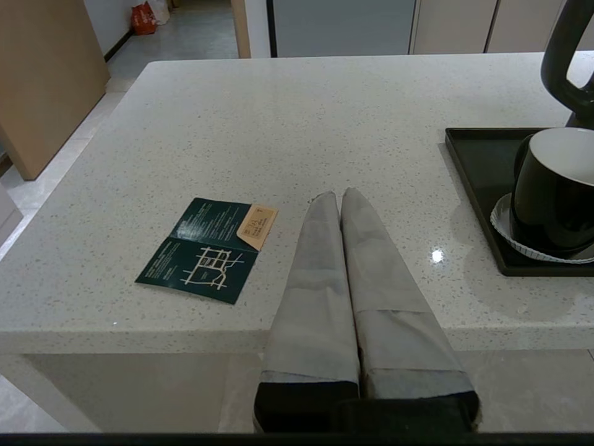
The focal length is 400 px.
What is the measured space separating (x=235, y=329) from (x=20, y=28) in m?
1.896

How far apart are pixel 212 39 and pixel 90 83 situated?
3.573 feet

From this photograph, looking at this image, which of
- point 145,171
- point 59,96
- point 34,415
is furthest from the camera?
point 59,96

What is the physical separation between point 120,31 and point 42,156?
1602 millimetres

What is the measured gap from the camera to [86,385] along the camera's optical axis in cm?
41.5

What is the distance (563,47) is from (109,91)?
2.536m

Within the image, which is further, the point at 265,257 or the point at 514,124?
the point at 514,124

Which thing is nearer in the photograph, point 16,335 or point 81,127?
point 16,335

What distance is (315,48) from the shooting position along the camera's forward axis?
1.733 m

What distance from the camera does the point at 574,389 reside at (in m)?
0.974

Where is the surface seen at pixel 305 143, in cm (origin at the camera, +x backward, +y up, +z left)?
(-53.5, 10.5, -1.1)

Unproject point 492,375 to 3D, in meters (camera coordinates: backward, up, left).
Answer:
(-1.026, -0.394, -0.506)

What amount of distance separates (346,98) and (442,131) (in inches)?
6.31

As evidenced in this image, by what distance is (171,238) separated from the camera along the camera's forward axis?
1.319 ft

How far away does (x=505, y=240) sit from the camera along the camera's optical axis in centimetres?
38.0

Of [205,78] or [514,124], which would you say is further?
[205,78]

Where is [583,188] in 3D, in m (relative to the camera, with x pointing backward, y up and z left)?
(-0.300, 0.026, -0.217)

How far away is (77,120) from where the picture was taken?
202.5 centimetres

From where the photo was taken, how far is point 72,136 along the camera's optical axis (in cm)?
197.0

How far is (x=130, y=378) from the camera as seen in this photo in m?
0.424

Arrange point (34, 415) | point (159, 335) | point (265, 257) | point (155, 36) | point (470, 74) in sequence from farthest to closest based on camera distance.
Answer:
point (155, 36) > point (34, 415) > point (470, 74) > point (265, 257) > point (159, 335)

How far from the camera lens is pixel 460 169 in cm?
47.0

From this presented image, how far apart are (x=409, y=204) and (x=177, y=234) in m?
0.249
